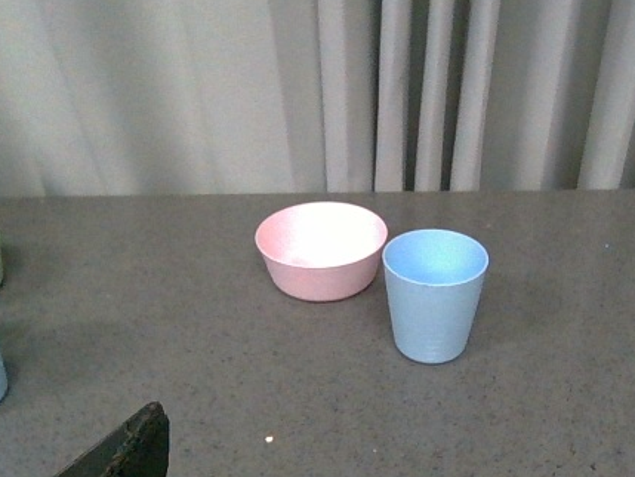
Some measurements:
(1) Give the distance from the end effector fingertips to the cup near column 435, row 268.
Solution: About 37.1 cm
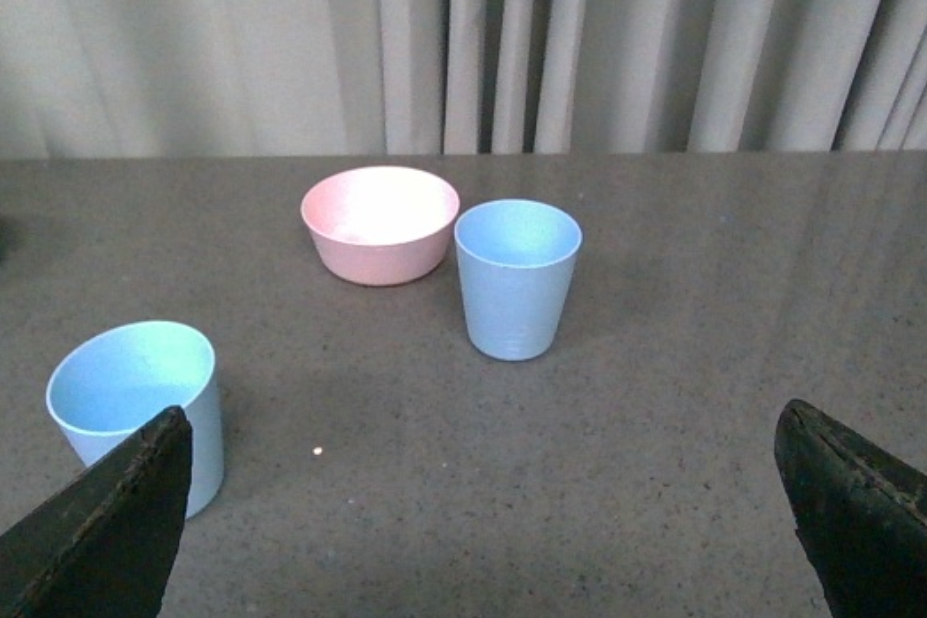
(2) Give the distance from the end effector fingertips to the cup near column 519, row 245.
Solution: About 37.1 cm
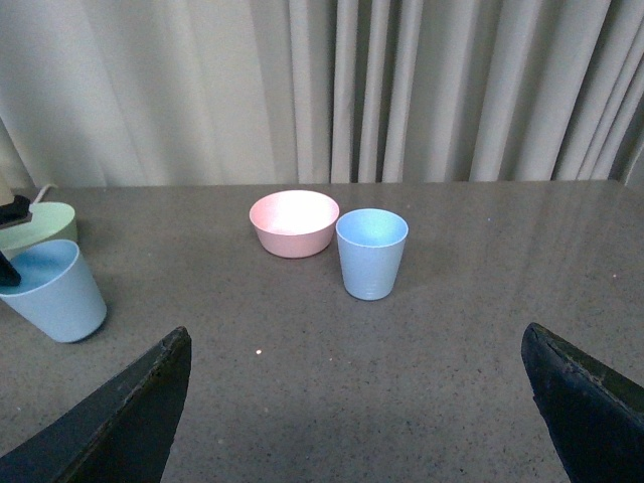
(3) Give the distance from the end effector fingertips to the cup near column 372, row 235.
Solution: About 37.0 cm
